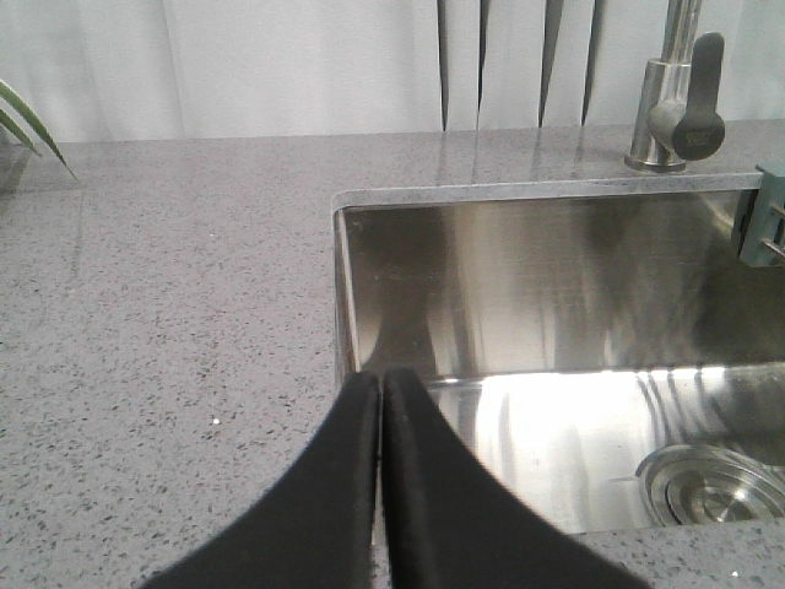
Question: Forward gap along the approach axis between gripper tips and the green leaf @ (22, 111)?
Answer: 36.8 centimetres

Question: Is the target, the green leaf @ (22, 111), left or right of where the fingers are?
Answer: left

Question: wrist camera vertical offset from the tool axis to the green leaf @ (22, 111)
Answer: up by 1.2 centimetres

